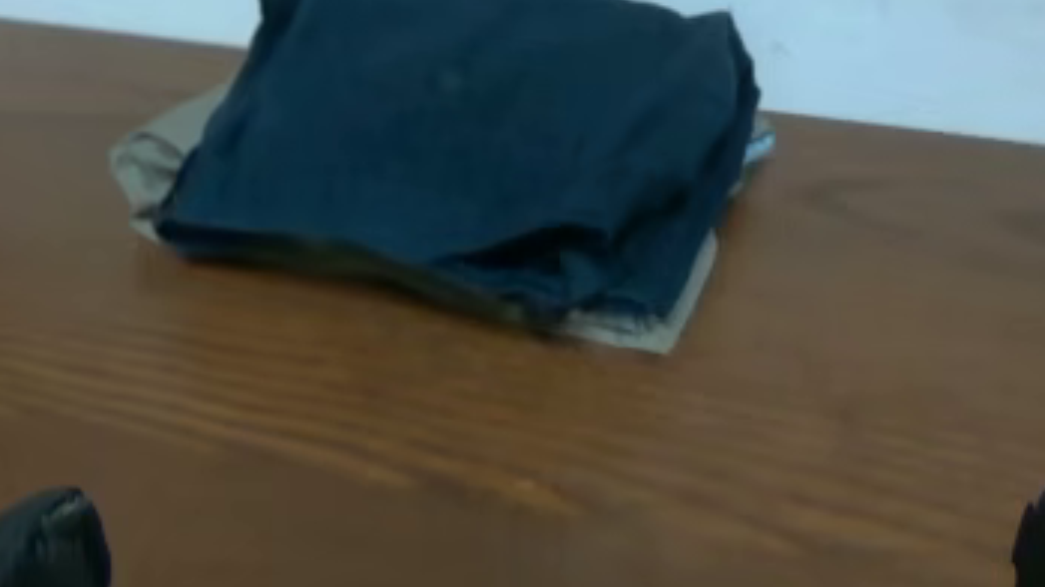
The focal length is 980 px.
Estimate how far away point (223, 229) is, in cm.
40.5
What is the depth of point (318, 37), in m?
0.475
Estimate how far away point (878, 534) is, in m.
0.339
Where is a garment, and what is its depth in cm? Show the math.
Position in the image: (489, 115)
Edge pixels: (234, 85), (734, 181)
Span in pixels = sqrt((734 - 234)^2 + (181 - 85)^2) = 509 px
Physical span: about 24.9 cm
Distance = focal length * physical span / span in pixels = 980 * 24.9 / 509 = 47.9 cm
